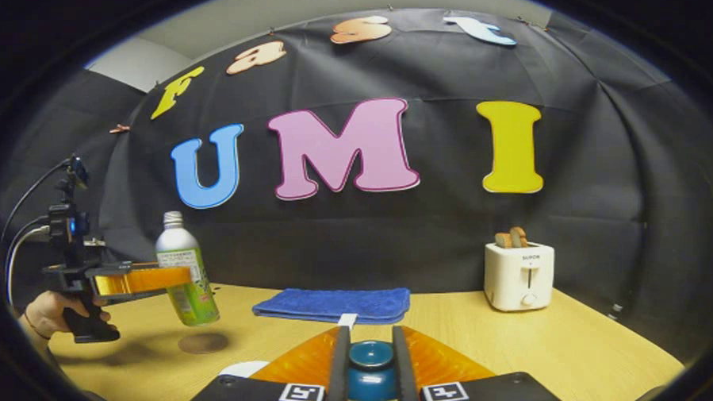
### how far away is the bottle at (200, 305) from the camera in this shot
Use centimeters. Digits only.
22

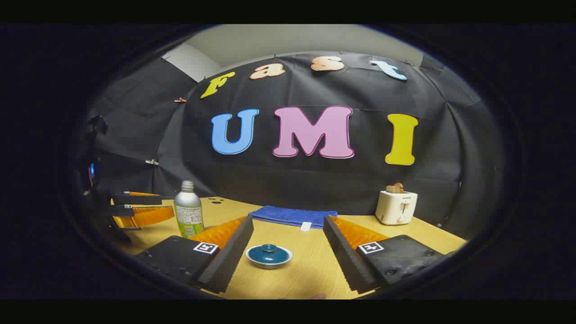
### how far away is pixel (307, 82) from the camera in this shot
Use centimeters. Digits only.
48

